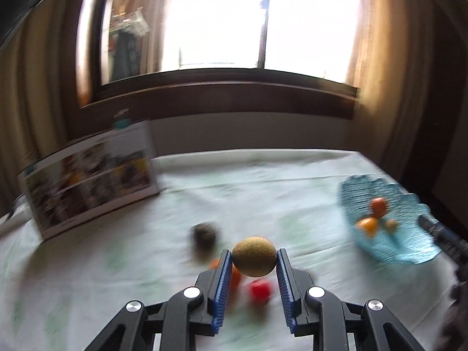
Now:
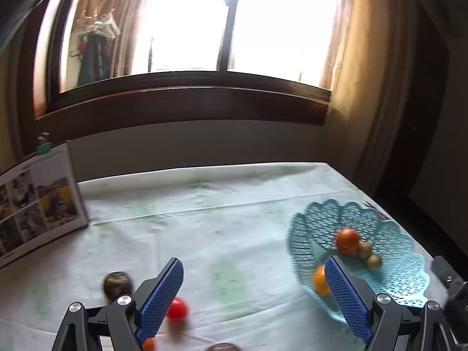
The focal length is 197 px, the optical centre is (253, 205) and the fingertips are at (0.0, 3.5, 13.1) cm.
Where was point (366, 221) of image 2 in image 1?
[391, 194]
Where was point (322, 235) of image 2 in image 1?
[360, 202]
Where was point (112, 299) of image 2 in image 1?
[202, 243]
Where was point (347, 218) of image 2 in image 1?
[377, 190]
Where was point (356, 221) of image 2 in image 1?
[384, 194]
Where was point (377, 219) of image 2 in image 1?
[400, 193]
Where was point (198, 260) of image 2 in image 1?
[269, 215]
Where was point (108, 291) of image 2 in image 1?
[199, 236]
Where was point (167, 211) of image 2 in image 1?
[234, 181]
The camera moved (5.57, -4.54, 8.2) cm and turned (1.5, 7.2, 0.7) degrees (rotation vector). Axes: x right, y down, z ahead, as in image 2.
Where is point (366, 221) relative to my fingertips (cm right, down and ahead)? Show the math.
In image 1: (391, 194)
Lens distortion: too large to triangulate
Depth ≈ 29.1 cm
Right of the camera ≈ 18.7 cm
Down from the camera ≈ 2.6 cm
From the fingertips = (right, down, depth) − fingertips = (18.7, 2.6, 29.1) − (0.0, 3.5, 13.1) = (18.7, -0.9, 16.0) cm
Between the fingers? no
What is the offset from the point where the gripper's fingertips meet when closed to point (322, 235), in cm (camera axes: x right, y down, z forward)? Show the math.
In image 1: (360, 202)
Lens distortion: too large to triangulate
Depth ≈ 28.5 cm
Right of the camera ≈ 10.5 cm
Down from the camera ≈ 4.6 cm
From the fingertips = (right, down, depth) − fingertips = (10.5, 4.6, 28.5) − (0.0, 3.5, 13.1) = (10.5, 1.1, 15.4) cm
Between the fingers? no
